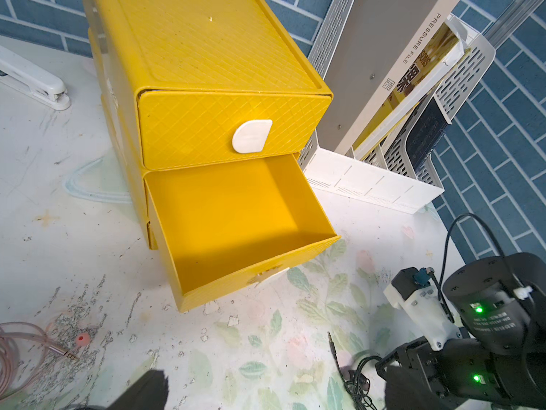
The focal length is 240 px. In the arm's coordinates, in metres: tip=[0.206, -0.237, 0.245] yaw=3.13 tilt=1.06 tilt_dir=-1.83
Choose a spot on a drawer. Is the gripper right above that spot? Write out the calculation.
Drawer: at (235, 211)
Spot straight below the gripper: (192, 385)
Error right in the picture ≈ 0.011 m
Error up in the picture ≈ 0.174 m
Picture right, in the arm's axes = (cos(yaw), sin(yaw)) = (cos(3.13), sin(3.13)) = (-1.000, 0.012)
Picture up, in the arm's axes = (-sin(yaw), cos(yaw)) = (-0.012, -1.000)
Move = error right × picture right + error up × picture up = 0.011 × (-1.000, 0.012) + 0.174 × (-0.012, -1.000) = (-0.013, -0.174) m
Target = tip + move = (0.206, -0.237) + (-0.013, -0.174) = (0.193, -0.411) m
Distance to move = √((-0.013)² + (-0.174)²) = 0.174 m
Lined up (within 0.02 m)? 0.174 ≥ 0.02, so no
